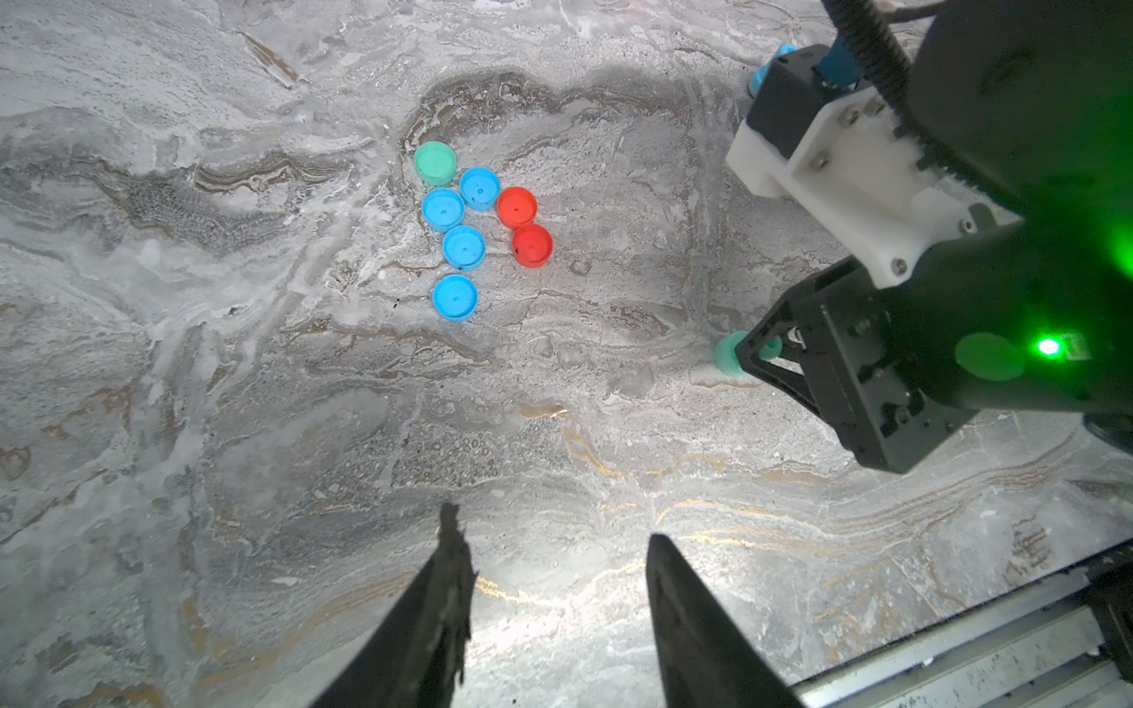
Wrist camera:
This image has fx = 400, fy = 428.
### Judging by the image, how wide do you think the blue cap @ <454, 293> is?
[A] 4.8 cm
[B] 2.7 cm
[B] 2.7 cm

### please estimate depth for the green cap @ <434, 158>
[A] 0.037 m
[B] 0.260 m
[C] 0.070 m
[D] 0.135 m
[B] 0.260 m

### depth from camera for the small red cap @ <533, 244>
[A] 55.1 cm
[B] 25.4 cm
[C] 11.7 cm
[B] 25.4 cm

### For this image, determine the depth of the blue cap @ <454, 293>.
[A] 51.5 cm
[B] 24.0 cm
[B] 24.0 cm

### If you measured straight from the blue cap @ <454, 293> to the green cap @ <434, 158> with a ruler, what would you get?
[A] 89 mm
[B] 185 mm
[A] 89 mm

